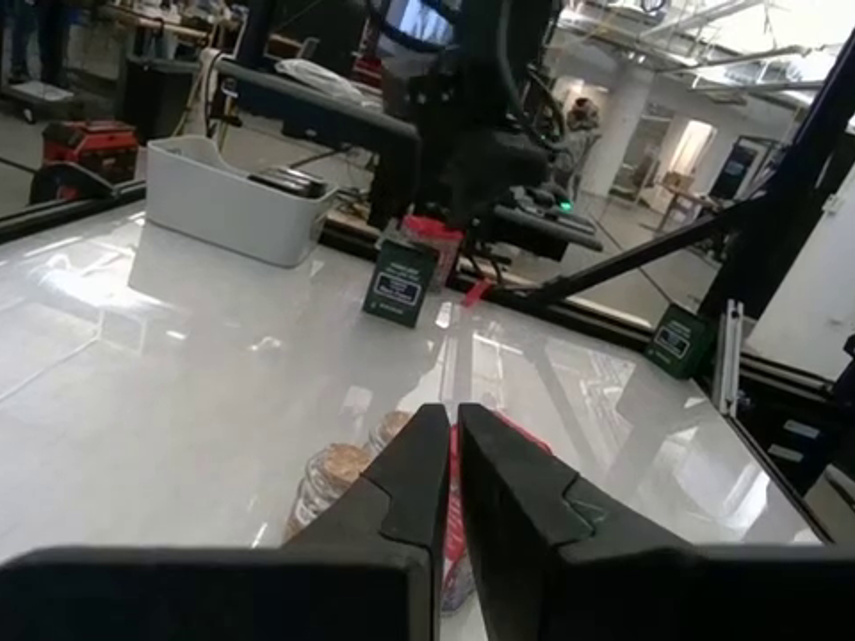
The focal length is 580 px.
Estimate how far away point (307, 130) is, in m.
1.02
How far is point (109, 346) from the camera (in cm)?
38.5
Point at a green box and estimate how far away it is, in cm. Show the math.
Location: (686, 332)
Opposite edges: (667, 371), (694, 315)
Apparent span = sqrt((694 - 667)^2 + (371 - 315)^2) = 62 px
Actual span ≈ 7.6 cm
Depth = focal length * actual span / apparent span = 580 * 7.6 / 62 = 71.1 cm
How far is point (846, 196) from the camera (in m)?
3.14
